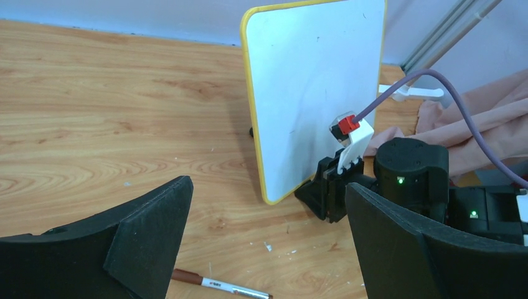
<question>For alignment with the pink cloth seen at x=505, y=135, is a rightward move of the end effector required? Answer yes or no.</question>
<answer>yes</answer>
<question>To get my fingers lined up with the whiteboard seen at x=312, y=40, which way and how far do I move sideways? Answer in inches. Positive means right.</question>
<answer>2.2</answer>
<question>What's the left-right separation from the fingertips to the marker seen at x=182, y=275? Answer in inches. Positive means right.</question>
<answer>-4.4</answer>
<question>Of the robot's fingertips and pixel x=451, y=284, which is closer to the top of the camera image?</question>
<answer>the robot's fingertips</answer>
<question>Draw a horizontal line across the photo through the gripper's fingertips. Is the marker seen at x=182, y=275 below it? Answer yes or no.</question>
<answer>yes</answer>
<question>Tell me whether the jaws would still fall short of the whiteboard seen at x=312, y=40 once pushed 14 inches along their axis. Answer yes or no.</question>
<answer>no</answer>
